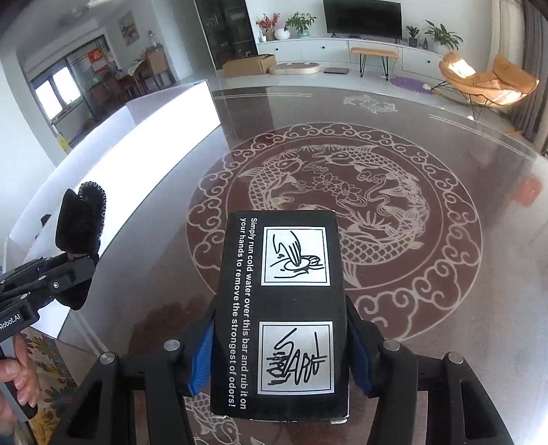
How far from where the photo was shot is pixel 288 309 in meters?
0.095

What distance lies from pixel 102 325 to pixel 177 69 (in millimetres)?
4522

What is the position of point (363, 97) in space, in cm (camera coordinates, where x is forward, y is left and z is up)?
(43.8, -19.8, 28.5)

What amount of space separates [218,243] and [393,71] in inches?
106.26

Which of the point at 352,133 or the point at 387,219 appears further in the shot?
the point at 352,133

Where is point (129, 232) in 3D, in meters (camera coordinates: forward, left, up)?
(0.294, 0.214, -0.011)

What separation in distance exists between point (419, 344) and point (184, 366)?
0.592ft

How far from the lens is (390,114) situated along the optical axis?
1.244 ft

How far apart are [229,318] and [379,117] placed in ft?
1.421

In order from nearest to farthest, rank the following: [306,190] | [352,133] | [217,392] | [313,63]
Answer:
[217,392], [306,190], [352,133], [313,63]

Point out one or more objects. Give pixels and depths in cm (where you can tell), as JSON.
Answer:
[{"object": "glass table", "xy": [463, 163]}, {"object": "black box", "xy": [281, 313], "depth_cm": 9.5}]

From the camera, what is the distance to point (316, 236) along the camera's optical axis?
115 millimetres

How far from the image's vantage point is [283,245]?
0.114 m

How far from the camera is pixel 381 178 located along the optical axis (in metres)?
0.270

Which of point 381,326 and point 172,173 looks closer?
point 381,326

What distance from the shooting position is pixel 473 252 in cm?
18.0

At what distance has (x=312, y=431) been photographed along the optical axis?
11.9 cm

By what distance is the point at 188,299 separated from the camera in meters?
0.211
